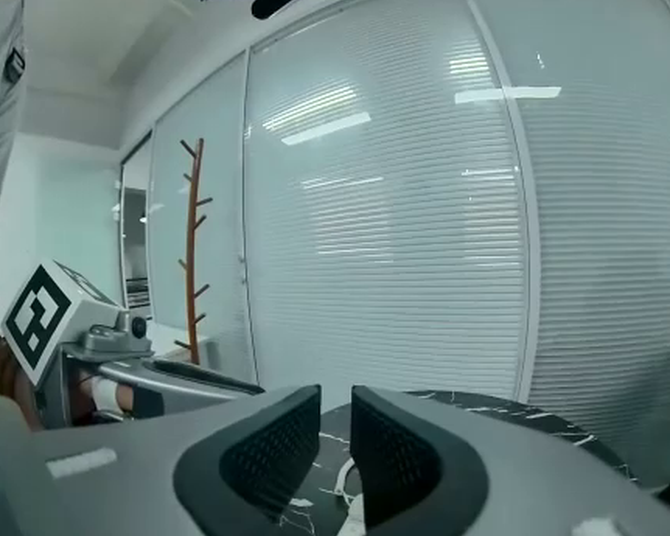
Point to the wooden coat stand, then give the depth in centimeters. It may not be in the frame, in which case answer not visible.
(190, 241), 85.7 cm

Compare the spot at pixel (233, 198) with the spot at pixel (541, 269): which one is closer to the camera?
spot at pixel (541, 269)

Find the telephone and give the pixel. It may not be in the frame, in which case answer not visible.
not visible

